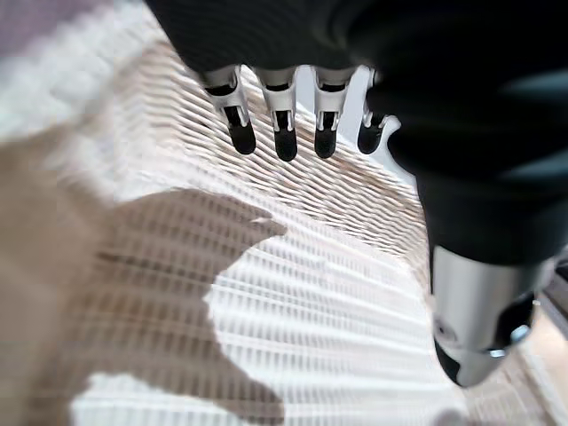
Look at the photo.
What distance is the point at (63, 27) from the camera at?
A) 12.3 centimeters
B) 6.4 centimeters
A

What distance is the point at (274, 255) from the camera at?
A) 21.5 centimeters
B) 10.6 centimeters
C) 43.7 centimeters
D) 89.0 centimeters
A

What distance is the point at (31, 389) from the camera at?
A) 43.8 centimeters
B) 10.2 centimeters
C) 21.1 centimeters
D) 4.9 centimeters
B

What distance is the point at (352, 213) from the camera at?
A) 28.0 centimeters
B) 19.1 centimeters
A

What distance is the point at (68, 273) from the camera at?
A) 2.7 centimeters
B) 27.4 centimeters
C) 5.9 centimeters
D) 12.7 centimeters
D

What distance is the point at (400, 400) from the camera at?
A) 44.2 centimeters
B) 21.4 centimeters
B

